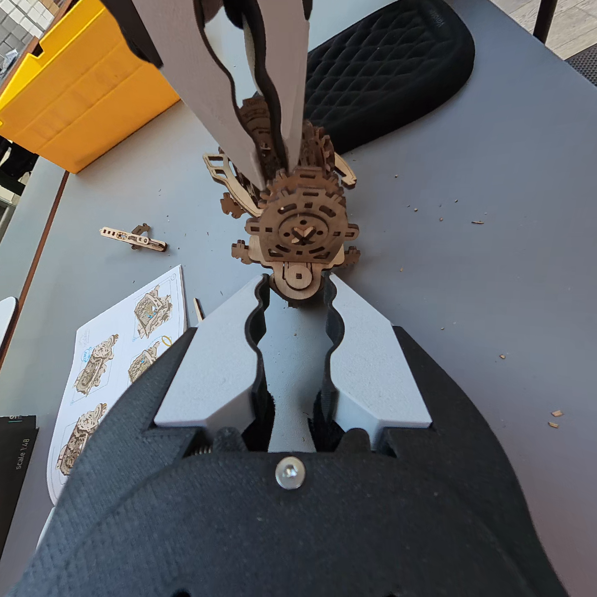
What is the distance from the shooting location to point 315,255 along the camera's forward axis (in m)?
0.13

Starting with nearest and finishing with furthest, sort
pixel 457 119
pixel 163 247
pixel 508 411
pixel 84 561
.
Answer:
pixel 84 561 < pixel 508 411 < pixel 457 119 < pixel 163 247

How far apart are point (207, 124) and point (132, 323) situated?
0.617ft

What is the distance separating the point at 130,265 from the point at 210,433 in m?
0.26

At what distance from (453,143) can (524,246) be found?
8.3 centimetres

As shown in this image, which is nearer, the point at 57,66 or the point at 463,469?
the point at 463,469

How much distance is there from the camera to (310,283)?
13.8cm

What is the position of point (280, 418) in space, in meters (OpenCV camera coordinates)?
(-0.010, 0.070, 0.145)

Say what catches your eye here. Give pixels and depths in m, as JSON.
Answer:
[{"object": "brown laser-cut wooden model", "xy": [302, 232], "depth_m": 0.116}, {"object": "grey counter", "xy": [484, 290], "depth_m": 0.126}]

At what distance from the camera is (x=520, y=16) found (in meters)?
1.04

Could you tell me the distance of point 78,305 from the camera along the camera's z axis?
0.28 m

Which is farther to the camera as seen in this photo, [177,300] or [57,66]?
[57,66]

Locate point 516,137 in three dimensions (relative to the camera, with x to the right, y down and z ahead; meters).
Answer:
(0.127, -0.094, 0.146)

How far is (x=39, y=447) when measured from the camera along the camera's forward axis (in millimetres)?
222

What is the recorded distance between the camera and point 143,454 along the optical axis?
0.188ft

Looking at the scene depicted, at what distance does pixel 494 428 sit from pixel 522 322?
49 millimetres

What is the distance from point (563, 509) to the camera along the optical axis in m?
0.09

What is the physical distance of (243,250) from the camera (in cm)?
14.1
